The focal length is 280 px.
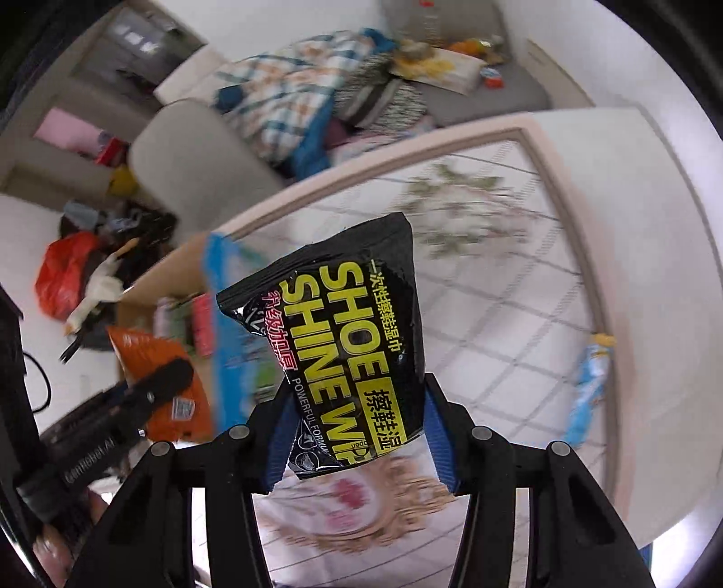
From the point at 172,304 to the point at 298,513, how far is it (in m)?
0.40

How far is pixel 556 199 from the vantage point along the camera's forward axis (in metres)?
0.25

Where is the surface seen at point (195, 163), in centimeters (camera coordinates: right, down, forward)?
(-47.8, -42.0, 63.6)

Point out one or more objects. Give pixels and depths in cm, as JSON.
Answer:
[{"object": "light blue packet", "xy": [588, 385], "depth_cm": 20.1}, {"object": "black shoe shine wipes pack", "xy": [348, 334], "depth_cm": 10.2}]

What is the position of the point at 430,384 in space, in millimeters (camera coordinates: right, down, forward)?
(29, 31, 107)

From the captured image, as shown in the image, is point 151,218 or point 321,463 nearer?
point 321,463

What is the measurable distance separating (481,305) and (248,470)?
26.3 centimetres

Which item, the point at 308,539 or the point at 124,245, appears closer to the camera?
the point at 308,539

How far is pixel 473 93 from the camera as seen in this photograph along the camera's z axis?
58.0cm

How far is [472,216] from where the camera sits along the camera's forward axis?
28.3 cm

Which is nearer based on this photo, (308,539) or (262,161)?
(308,539)

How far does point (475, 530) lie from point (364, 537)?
1.123 ft

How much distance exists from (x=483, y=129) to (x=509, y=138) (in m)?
0.04

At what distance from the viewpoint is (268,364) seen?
1.087 ft

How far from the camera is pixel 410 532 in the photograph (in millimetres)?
254

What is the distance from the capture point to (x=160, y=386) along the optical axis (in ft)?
0.42

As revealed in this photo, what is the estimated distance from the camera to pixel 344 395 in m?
0.10

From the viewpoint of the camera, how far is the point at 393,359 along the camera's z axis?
0.341 ft
